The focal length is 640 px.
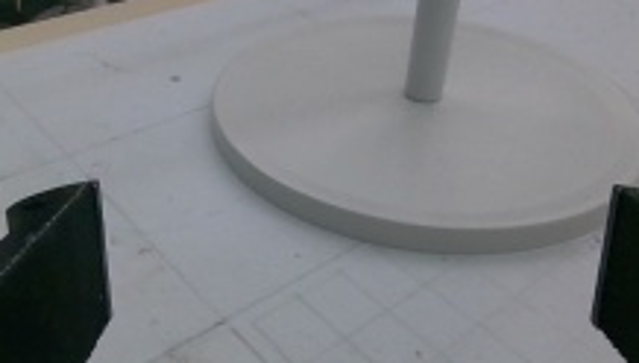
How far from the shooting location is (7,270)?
0.07m

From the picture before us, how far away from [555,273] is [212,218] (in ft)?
0.43

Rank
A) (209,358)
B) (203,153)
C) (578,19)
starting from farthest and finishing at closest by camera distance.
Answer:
(578,19) → (203,153) → (209,358)

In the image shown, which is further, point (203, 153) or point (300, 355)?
point (203, 153)

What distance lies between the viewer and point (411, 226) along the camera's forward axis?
0.786 ft

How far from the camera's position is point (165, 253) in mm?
237

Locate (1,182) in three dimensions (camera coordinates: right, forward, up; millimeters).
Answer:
(-138, 269, -1)

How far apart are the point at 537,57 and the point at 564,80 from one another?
0.03 m

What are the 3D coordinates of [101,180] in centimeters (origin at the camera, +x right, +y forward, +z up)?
(-9.5, 27.3, 0.1)

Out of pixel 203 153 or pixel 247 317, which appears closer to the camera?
pixel 247 317

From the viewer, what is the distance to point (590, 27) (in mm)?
438

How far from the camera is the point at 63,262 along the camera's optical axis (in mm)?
88

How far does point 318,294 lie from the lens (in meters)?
0.22

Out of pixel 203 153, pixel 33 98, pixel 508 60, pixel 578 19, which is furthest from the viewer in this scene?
pixel 578 19

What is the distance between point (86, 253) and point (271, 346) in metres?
0.12

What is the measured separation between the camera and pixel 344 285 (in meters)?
0.23

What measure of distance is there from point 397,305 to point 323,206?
0.05 meters

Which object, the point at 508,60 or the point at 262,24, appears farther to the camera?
the point at 262,24

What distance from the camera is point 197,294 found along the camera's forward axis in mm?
221

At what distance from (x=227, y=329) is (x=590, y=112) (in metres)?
0.21

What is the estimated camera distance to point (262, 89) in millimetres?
324

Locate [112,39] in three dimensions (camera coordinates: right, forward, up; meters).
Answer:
(-0.130, 0.396, 0.089)

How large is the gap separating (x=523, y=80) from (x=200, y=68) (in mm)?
178
